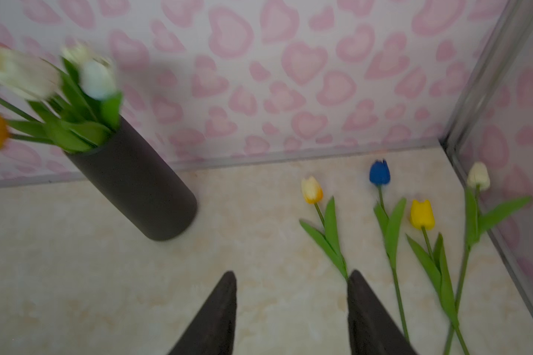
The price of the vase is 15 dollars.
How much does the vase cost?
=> 15 dollars
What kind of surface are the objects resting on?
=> They are on a pale, beige surface with a faint mottled, stone-like pattern.
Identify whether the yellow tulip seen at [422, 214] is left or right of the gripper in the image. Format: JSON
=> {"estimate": "right"}
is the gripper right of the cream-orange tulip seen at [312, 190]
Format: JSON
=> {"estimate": false}
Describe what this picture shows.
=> A dark vase holding tulips stands on the left, four more tulips lie to the right, and two dark gripper fingers reach in from the bottom edge.
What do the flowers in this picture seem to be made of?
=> They look artificial, probably made of plastic, foam or fabric.
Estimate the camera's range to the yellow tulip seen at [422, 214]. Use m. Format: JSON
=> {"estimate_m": 0.387}
